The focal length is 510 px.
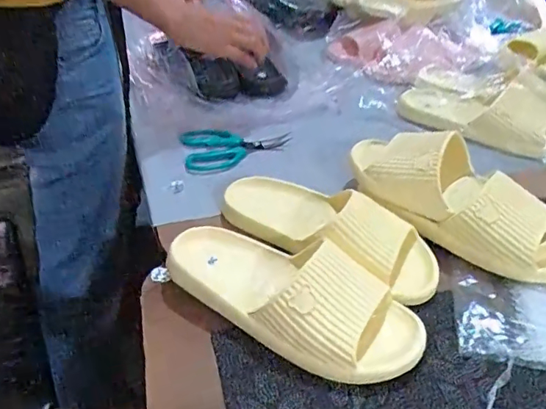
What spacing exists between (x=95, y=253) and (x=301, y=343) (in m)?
0.574

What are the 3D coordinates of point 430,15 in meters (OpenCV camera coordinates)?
(0.305, -0.366, 0.996)

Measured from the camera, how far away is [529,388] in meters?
0.430

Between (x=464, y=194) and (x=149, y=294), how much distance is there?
35.0 centimetres

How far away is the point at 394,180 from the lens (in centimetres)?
56.9

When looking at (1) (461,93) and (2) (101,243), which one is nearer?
(1) (461,93)

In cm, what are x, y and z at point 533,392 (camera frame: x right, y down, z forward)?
(21.8, 15.7, 42.7)

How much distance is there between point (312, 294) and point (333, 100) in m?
0.466

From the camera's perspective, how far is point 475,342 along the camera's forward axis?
0.465 meters

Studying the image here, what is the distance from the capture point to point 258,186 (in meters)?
0.591

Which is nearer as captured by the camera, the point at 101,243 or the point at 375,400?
the point at 375,400

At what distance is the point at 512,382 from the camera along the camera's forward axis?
1.417 ft

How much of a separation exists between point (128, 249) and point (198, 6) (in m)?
0.422

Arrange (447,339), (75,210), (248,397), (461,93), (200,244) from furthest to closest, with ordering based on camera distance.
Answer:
(75,210) → (461,93) → (200,244) → (447,339) → (248,397)

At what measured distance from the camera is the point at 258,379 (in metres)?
0.427

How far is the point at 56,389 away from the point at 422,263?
0.707 meters

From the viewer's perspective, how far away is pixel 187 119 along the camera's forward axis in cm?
74.1

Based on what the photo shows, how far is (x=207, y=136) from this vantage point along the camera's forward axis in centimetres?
74.1

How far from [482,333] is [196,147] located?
0.441 meters

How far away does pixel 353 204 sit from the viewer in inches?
20.46

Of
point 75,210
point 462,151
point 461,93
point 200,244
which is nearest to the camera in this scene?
point 200,244

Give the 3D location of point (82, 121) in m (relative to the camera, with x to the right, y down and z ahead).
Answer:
(-0.267, -0.116, 0.718)

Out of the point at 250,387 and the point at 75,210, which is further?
the point at 75,210
